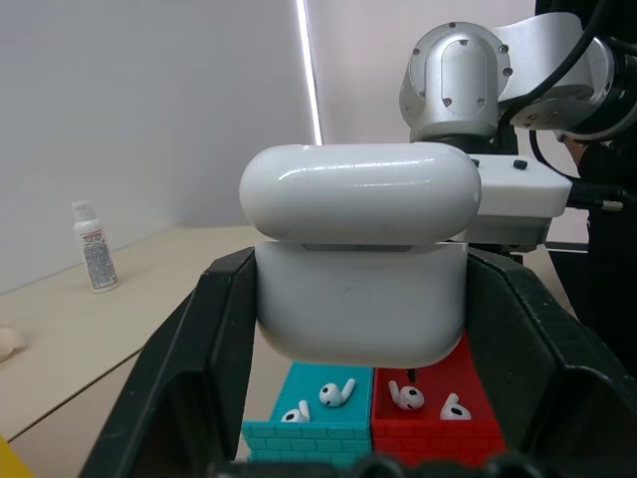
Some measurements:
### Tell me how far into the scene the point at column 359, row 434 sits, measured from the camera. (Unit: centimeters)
That's 20.5 cm.

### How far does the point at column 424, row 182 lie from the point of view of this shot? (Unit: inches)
It's about 3.0 in away.

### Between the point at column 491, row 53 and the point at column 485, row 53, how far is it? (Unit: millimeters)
I'd say 6 mm.

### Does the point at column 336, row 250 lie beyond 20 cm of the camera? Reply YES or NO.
NO

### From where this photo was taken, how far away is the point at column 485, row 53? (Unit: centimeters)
23.1 cm from the camera.

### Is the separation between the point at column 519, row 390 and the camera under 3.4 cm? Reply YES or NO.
NO

